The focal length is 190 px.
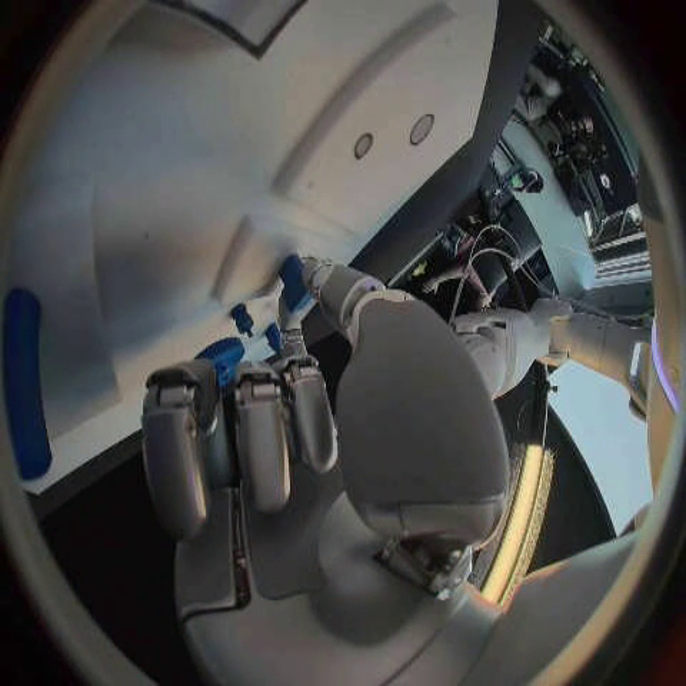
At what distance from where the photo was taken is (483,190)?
13.54 inches

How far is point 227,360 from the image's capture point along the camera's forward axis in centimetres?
16.2

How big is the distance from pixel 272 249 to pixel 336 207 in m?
0.047

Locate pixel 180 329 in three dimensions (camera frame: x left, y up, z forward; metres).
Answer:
(0.099, 0.006, 0.097)

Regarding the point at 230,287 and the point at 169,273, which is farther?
the point at 230,287

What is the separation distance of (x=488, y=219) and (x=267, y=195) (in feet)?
1.896

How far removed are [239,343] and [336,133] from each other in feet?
0.528

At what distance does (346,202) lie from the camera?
11.6cm

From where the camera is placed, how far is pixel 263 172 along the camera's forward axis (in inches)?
2.53

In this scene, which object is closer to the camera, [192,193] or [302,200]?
[192,193]

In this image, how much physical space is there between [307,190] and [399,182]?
9.5 centimetres

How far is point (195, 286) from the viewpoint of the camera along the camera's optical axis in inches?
3.28

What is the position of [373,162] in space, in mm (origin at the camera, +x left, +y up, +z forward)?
(-21, 86, 95)

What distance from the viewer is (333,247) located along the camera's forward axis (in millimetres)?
161

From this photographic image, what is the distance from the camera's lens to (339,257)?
187mm

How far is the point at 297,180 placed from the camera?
7.7 cm

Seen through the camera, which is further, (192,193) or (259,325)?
(259,325)
